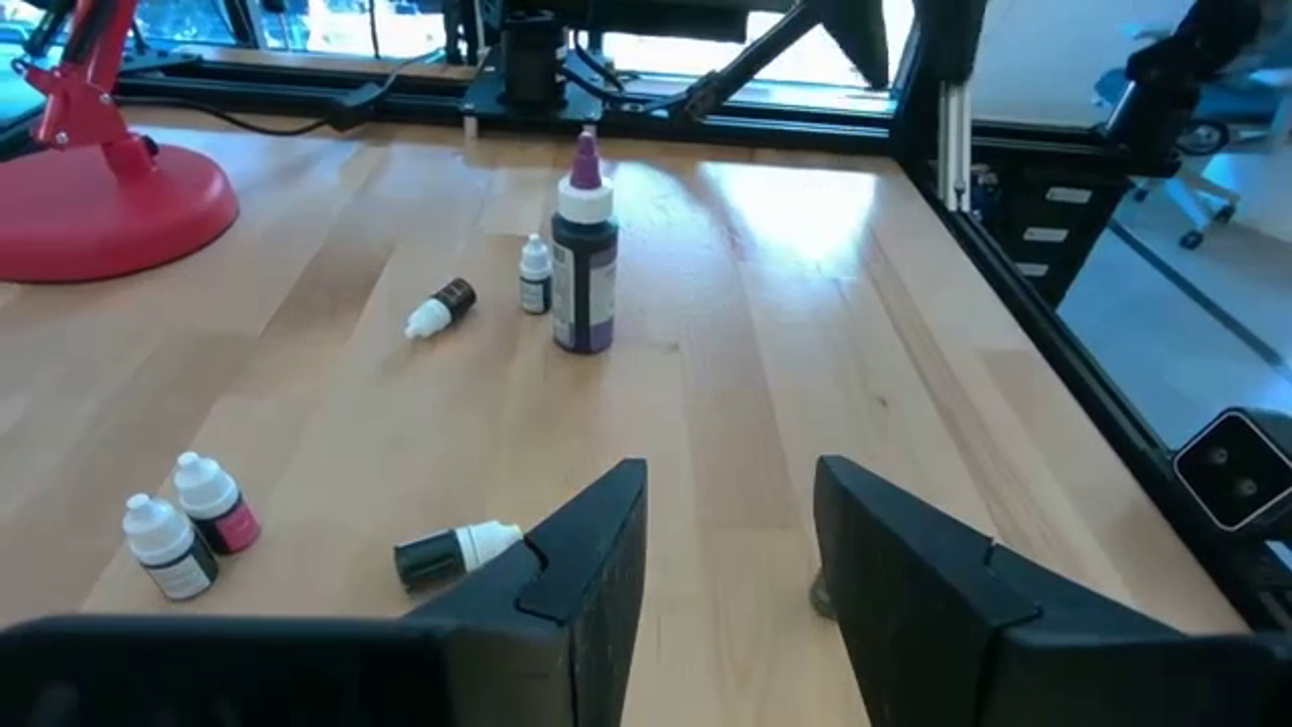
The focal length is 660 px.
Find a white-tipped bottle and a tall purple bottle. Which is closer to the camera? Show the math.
White-tipped bottle: at (172, 554), depth ~ 22.8 cm
Tall purple bottle: at (586, 231), depth ~ 32.3 cm
Compare the depths: 22.8 < 32.3
Answer: white-tipped bottle
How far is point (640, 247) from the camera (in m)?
0.470
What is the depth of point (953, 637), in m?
0.061
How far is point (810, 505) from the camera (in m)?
0.304
